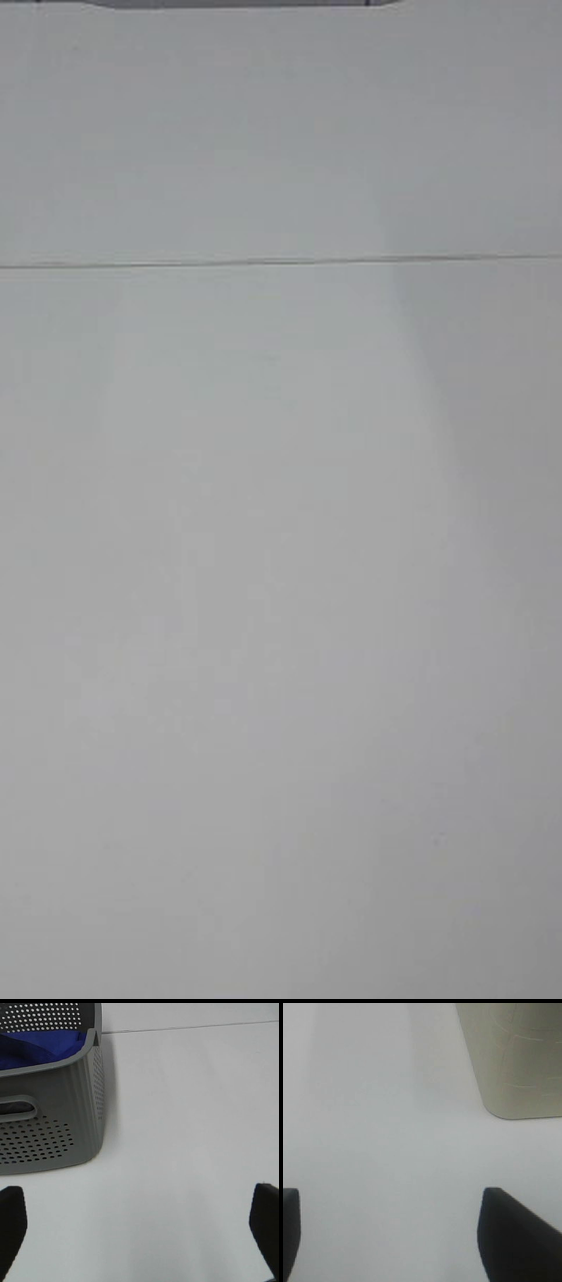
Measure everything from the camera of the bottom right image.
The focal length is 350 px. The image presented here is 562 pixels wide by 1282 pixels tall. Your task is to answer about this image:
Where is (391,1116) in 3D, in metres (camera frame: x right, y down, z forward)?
(-0.040, -0.032, 0.449)

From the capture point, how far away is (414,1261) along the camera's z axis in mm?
343

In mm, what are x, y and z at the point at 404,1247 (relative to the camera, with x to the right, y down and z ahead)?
(-18, 102, 351)

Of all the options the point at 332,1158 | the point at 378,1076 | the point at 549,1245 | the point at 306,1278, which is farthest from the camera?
the point at 378,1076

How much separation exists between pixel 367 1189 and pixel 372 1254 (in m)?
0.070

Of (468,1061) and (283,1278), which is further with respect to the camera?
(468,1061)

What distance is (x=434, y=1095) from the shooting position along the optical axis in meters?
0.473

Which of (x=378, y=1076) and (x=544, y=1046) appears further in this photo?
(x=378, y=1076)

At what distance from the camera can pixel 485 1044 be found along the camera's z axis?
41.1 cm

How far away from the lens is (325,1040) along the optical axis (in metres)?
0.539

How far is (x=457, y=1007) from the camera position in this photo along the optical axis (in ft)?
1.909

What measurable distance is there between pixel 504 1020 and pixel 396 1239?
238 mm

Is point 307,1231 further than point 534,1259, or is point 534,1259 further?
point 307,1231

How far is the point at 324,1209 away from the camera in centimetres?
37.0

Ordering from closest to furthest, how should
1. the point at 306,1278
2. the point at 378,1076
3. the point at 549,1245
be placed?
the point at 549,1245, the point at 306,1278, the point at 378,1076

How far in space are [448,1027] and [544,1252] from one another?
1.707 ft

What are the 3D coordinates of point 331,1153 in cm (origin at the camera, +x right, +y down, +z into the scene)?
(-10.7, 1.3, 41.3)

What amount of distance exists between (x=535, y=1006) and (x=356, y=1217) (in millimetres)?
263

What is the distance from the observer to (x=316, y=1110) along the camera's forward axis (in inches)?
17.81

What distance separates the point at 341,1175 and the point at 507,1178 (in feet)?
0.602

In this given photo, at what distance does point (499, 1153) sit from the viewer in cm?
42.1

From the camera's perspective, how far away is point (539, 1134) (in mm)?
439

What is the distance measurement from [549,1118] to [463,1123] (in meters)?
0.104
